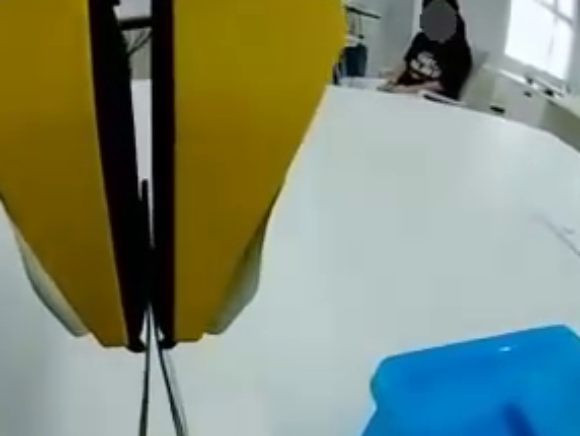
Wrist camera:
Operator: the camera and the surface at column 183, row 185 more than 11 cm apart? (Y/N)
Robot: N
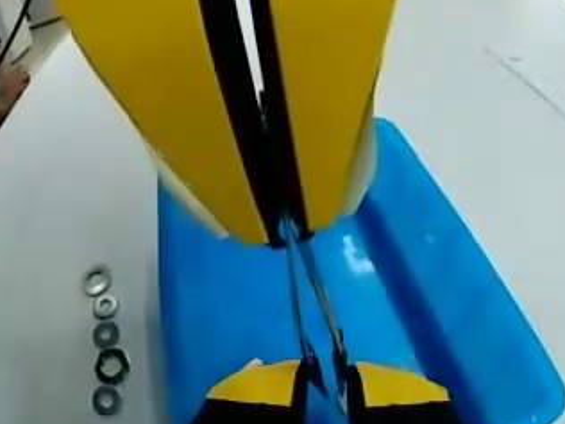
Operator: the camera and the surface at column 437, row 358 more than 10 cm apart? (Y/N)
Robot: Y
